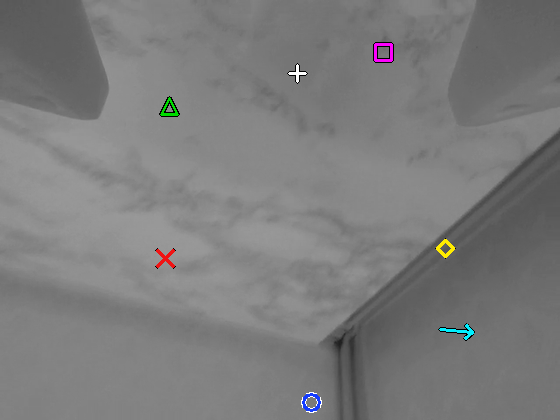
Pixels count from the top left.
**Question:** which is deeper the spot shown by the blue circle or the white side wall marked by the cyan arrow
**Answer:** the spot shown by the blue circle

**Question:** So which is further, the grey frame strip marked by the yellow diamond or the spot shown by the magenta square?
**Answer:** the grey frame strip marked by the yellow diamond

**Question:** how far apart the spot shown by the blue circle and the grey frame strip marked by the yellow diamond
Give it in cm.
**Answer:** approx. 29.1 cm

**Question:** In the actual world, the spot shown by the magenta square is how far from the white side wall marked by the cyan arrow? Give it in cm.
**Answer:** approx. 27.3 cm

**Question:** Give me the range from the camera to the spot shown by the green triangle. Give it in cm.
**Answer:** approx. 24.8 cm

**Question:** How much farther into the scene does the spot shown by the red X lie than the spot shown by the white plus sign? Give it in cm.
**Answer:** approx. 15.6 cm

